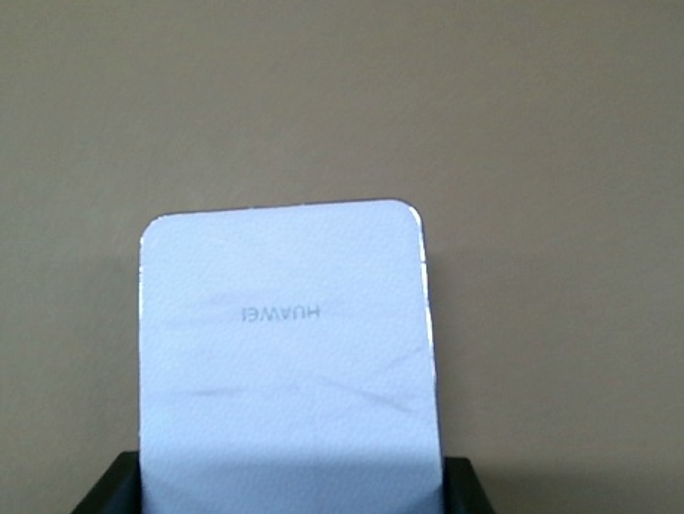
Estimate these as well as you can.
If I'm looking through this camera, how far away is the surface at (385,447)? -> 13.2 cm
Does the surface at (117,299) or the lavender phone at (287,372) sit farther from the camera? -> the surface at (117,299)
